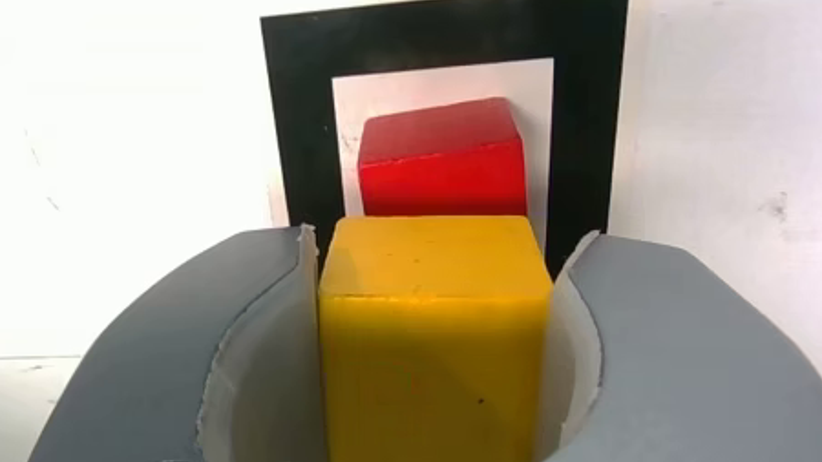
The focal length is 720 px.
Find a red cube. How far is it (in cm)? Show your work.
Location: (432, 161)
Opposite edges: (358, 157), (523, 157)
Span in the image = 523 - 358 = 165 px
Actual span ~ 3.9 cm
Distance = focal length * actual span / span in the image = 720 * 3.9 / 165 = 17.0 cm
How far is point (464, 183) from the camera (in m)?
0.17
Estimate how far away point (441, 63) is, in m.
0.20
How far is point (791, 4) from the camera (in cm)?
18.1
